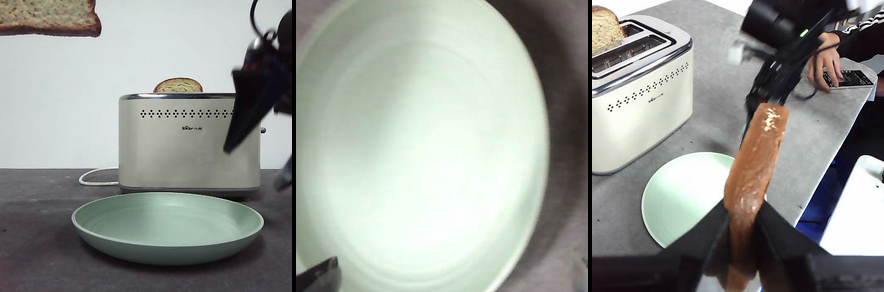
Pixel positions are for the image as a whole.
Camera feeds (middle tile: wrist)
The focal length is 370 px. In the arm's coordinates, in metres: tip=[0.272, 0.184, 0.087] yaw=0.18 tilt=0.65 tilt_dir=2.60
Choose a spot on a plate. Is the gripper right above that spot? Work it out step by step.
Plate: pixel (410, 163)
Going straight down, the gripper lands at: (512, 252)
Gap right in the picture ≈ -0.070 m
Gap up in the picture ≈ 0.048 m
Picture right, in the arm's axes = (cos(yaw), sin(yaw)) = (cos(0.18), sin(0.18)) = (0.984, 0.179)
Picture up, in the arm's axes = (-sin(yaw), cos(yaw)) = (-0.179, 0.984)
Move = gap right · picture right + gap up · picture up = -0.070 · (0.984, 0.179) + 0.048 · (-0.179, 0.984) = (-0.077, 0.035) m
New position = tip + move = (0.272, 0.184) + (-0.077, 0.035) = (0.195, 0.219) m
Length of the move = √((-0.077)² + 0.035²) = 0.085 m
Lined up (within 0.02 m)? 0.085 ≥ 0.02, so no
